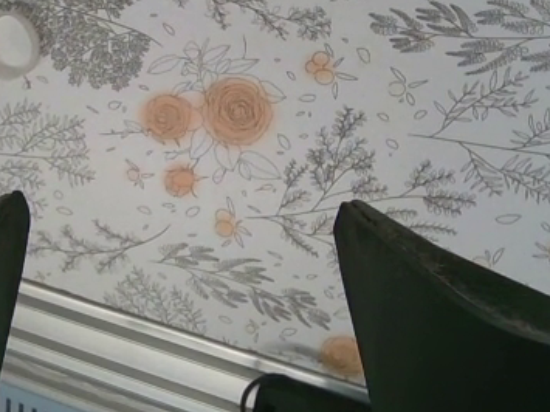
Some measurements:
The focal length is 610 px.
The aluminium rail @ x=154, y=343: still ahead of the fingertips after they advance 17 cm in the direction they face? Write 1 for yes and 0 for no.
0
